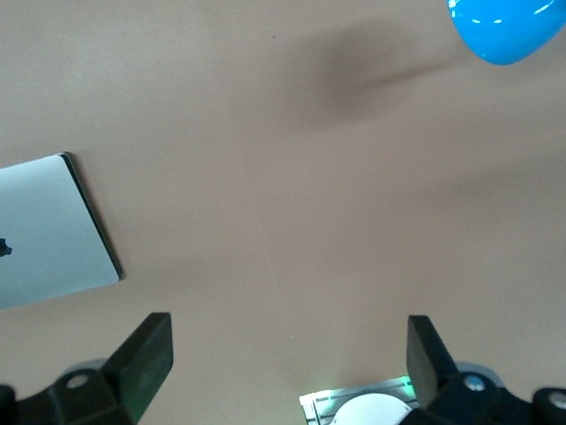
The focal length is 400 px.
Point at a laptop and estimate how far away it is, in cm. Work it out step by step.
Location: (49, 251)
Edges: (22, 163), (54, 296)
Size in the image = sqrt((54 - 22)^2 + (296 - 163)^2) = 137 px
Actual size: about 21.4 cm
Distance from the camera = focal length * actual size / size in the image = 400 * 21.4 / 137 = 62.5 cm
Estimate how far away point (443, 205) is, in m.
0.598
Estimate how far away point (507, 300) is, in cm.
64.2
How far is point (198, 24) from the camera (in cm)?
52.8
